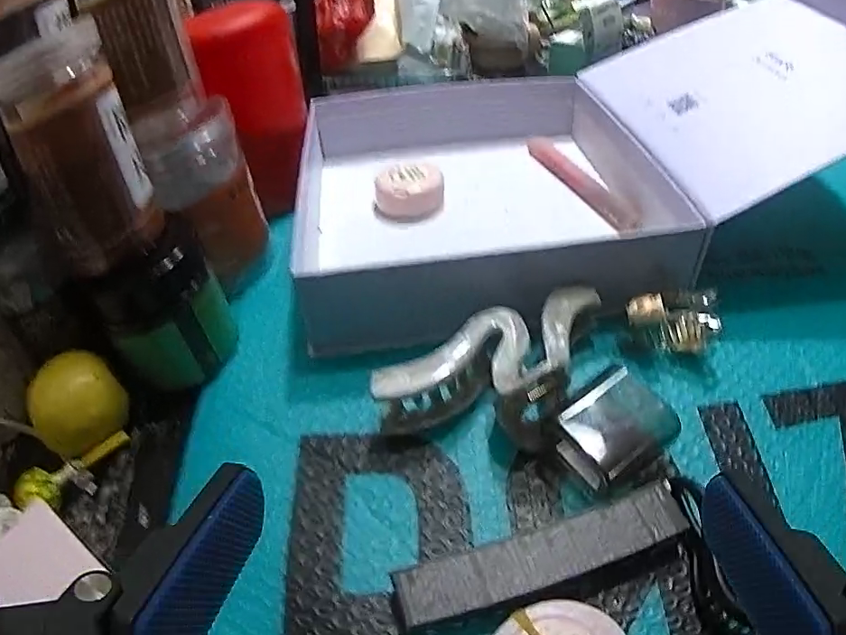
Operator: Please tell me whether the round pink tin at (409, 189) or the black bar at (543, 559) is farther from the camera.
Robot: the round pink tin
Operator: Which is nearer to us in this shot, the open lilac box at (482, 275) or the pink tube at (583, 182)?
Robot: the open lilac box
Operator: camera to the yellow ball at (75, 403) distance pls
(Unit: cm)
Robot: 22.0 cm
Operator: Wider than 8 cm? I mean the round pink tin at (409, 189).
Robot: no
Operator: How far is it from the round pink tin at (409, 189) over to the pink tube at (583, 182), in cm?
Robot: 12.8 cm
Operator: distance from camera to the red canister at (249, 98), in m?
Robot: 0.329 m
